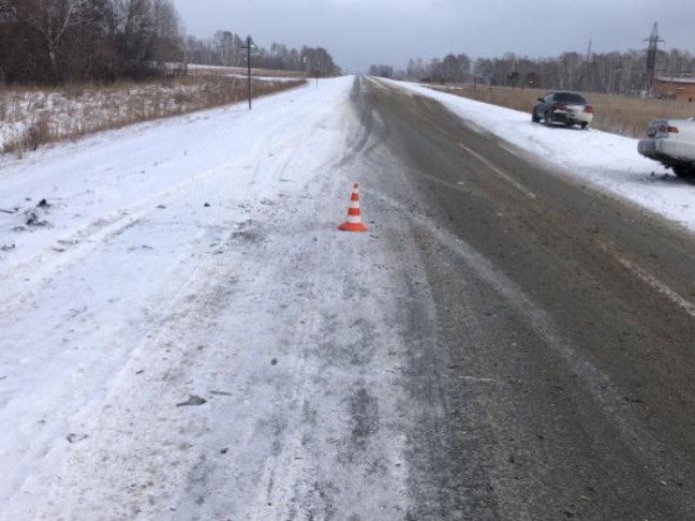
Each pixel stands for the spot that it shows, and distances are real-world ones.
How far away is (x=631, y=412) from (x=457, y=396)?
3.51ft

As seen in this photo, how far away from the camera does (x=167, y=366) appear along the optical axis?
4205 millimetres

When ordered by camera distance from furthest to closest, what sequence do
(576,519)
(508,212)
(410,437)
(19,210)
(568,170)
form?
(568,170), (508,212), (19,210), (410,437), (576,519)

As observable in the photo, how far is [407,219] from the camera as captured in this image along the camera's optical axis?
884 cm

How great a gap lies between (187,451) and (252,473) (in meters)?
0.40

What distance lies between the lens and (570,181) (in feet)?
44.0

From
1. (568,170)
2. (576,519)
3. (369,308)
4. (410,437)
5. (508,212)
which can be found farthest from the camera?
(568,170)

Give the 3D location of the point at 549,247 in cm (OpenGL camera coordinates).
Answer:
(247, 16, -775)

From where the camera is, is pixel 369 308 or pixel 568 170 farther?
pixel 568 170

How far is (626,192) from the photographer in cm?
1242

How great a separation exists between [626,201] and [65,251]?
9.45 meters

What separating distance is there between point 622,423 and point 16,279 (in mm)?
4934

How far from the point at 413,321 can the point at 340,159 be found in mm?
9263

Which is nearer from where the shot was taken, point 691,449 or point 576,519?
point 576,519

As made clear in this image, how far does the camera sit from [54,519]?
110 inches

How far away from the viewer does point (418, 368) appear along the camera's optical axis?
439 centimetres

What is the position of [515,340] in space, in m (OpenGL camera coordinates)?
(1.31, -0.62, -4.94)

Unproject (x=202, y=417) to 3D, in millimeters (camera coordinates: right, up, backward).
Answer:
(-826, -893, -3640)

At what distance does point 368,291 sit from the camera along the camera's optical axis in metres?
5.90

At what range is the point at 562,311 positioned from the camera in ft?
18.4

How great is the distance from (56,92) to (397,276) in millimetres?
31037

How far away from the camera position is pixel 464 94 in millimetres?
63488

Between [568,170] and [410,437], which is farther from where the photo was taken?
[568,170]
